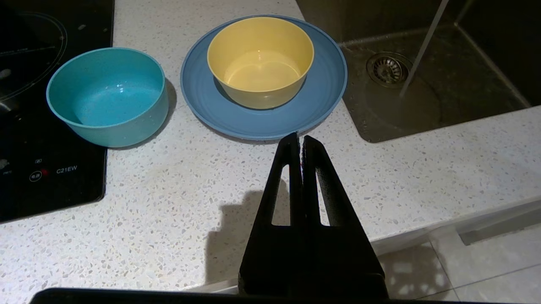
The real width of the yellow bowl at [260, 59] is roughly 12 centimetres.
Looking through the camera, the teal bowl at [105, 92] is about 35 centimetres away.
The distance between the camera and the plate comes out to 34 centimetres.
